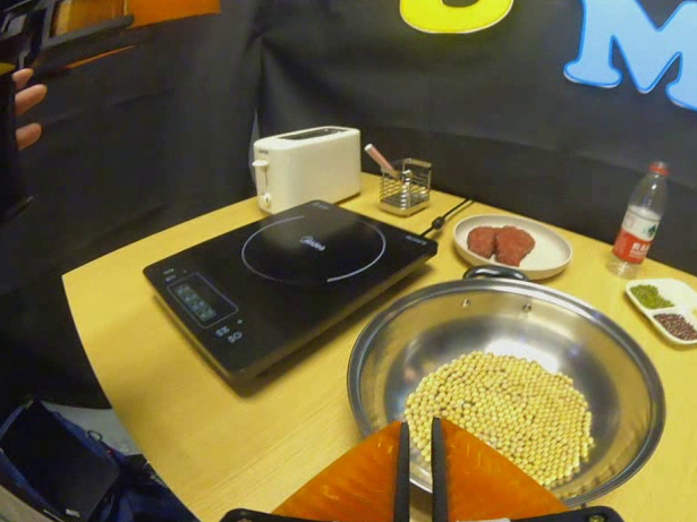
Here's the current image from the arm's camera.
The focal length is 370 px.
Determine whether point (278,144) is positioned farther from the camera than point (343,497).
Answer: yes
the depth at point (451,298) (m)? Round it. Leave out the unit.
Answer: 0.35
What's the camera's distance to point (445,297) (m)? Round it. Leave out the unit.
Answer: 0.35
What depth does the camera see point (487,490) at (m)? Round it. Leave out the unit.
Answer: 0.08
